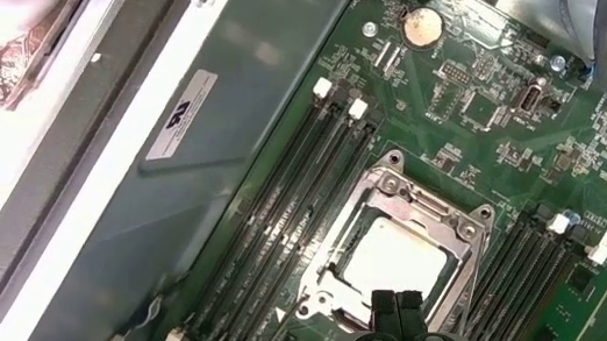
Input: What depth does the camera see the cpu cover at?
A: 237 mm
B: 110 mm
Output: A
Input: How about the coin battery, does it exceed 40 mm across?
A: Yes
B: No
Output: B
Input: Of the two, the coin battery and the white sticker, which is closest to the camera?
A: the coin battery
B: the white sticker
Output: B
